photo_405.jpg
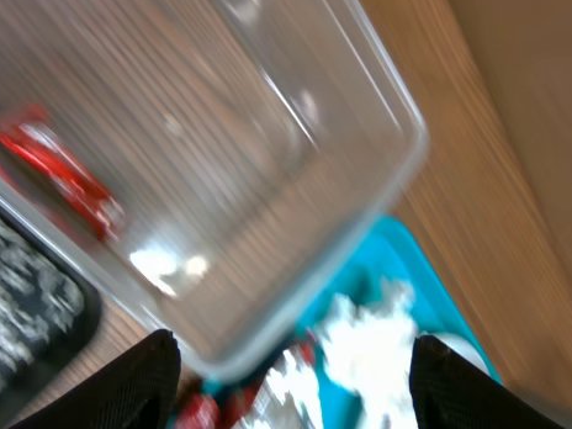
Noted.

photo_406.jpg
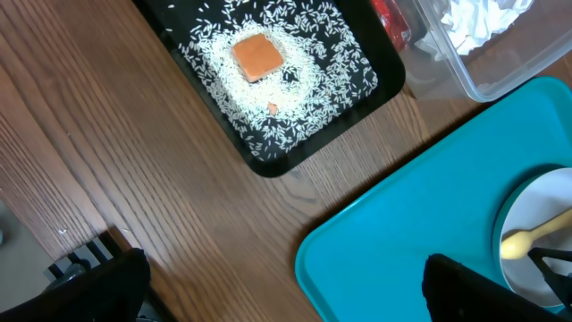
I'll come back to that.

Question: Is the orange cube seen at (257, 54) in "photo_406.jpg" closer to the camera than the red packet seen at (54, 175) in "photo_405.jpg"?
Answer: Nope.

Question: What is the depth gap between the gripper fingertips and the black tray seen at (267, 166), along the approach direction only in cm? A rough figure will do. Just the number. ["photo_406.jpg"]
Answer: 21

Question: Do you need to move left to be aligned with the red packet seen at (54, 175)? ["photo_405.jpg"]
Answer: Yep.

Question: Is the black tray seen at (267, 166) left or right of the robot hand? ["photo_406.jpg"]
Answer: left

